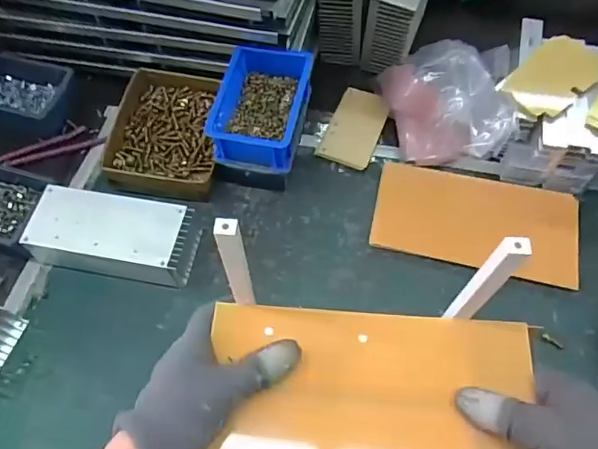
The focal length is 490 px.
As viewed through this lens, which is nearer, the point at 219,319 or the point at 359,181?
the point at 219,319

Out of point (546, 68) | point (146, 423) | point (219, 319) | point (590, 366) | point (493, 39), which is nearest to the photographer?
point (146, 423)

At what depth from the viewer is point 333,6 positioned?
26.31 inches

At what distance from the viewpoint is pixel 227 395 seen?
1.020ft

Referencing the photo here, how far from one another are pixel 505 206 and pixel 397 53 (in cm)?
25.2

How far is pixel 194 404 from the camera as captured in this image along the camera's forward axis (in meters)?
0.30

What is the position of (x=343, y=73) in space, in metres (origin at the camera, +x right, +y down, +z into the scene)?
(0.065, -0.222, 0.730)

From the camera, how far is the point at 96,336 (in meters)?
0.52

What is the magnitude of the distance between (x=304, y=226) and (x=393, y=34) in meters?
0.29

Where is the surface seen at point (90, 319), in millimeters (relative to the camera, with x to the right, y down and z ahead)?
(-227, 103, 526)

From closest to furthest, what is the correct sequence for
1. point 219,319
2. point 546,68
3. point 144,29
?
point 219,319 → point 546,68 → point 144,29

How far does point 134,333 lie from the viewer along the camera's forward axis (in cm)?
53.9

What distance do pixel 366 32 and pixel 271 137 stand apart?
8.64 inches

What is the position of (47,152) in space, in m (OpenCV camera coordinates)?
(-0.352, -0.101, 0.676)

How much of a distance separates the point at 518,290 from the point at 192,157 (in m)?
0.43

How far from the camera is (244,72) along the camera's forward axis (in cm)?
63.7

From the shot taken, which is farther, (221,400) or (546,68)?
(546,68)

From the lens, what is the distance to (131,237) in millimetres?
533

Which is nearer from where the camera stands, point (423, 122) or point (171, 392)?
point (171, 392)

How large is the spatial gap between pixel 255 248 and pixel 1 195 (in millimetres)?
337

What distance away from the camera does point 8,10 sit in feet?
2.27

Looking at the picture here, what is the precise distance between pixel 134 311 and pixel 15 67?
459 millimetres

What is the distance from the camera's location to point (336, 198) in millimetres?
624
